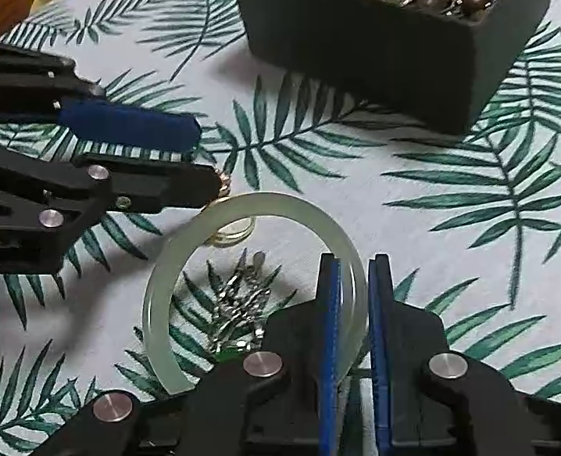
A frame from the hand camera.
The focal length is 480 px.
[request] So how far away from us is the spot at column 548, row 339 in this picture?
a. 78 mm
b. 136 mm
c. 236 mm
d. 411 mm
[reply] b.
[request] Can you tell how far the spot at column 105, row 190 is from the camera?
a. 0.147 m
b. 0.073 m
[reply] a.
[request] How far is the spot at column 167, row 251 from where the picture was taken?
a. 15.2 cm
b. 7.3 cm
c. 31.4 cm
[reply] a.
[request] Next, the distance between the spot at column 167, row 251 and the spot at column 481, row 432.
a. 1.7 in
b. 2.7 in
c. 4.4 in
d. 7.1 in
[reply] c.
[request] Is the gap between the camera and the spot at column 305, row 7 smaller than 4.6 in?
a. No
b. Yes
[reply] a.
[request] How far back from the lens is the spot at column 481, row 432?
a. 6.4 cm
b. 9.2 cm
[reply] a.
